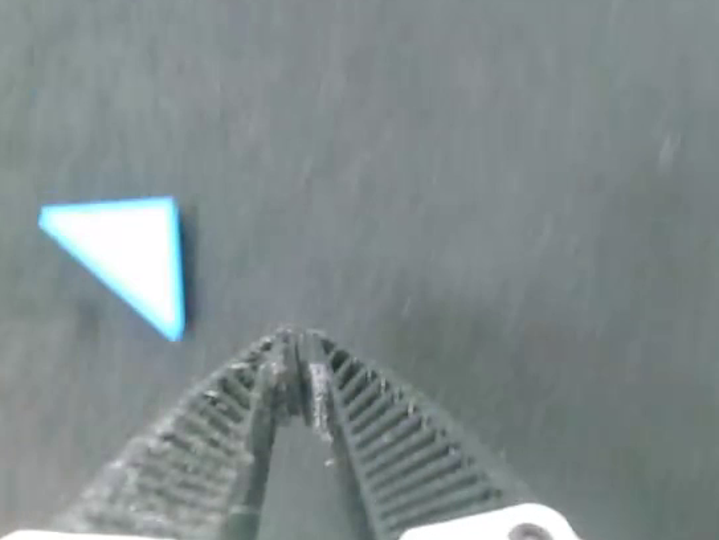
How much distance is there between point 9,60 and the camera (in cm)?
16.8

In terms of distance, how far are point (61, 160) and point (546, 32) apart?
0.151m

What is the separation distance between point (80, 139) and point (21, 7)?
43mm

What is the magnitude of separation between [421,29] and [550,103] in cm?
4.6

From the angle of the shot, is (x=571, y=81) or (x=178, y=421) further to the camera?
(x=571, y=81)

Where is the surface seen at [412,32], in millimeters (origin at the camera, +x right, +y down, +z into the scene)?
(16, -73, 186)

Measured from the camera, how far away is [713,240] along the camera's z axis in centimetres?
19.1

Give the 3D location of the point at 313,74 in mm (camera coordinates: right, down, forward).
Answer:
(-14, -59, 180)

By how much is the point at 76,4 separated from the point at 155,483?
0.488ft

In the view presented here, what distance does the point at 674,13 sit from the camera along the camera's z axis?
0.200m

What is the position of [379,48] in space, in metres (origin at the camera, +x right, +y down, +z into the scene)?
(0.006, -0.068, 0.184)

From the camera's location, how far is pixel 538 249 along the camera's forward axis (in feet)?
0.599

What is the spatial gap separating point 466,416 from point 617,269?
0.213ft

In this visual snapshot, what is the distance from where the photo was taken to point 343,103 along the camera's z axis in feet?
0.591

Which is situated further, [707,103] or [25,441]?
[707,103]

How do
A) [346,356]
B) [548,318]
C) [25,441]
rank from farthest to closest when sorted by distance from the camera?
[548,318]
[25,441]
[346,356]

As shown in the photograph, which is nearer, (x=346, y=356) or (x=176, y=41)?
(x=346, y=356)

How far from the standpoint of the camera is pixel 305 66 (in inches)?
7.09

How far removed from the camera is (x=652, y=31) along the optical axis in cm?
19.8

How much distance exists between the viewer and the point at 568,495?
17.4cm

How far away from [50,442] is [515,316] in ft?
0.434

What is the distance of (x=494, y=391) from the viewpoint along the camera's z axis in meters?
0.175

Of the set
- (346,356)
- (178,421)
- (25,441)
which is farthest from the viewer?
(25,441)
